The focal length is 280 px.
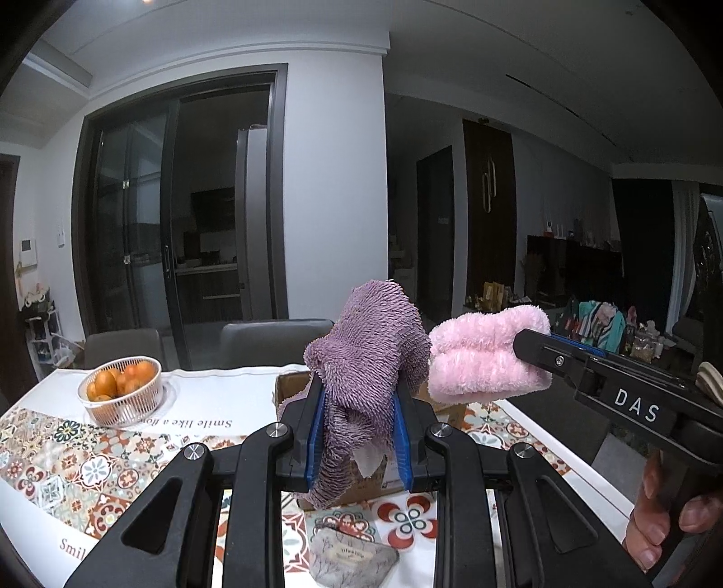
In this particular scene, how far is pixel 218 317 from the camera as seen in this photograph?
289.3 centimetres

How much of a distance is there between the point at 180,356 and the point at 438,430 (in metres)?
1.920

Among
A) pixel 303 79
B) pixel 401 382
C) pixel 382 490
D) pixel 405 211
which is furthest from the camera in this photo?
pixel 405 211

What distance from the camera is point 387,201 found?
1519mm

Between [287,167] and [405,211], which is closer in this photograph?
[287,167]

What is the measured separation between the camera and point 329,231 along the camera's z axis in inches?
58.71

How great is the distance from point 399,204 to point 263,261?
2680 millimetres

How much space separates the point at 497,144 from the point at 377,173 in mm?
1875

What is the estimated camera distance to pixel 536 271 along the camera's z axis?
245.2 centimetres

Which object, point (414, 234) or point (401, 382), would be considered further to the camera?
point (414, 234)

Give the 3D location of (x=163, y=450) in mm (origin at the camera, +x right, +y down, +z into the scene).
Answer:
(-368, 270, 378)

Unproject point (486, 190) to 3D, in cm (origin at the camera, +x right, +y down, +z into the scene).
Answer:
(126.4, -115.6, 236.8)

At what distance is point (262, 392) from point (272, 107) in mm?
1513

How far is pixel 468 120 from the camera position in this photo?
7.212 ft

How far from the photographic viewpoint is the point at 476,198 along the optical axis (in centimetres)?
241.0

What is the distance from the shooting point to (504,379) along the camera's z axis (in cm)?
15.1

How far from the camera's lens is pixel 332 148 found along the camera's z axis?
1.372 m

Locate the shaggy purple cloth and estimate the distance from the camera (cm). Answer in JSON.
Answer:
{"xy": [370, 362], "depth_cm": 10.8}
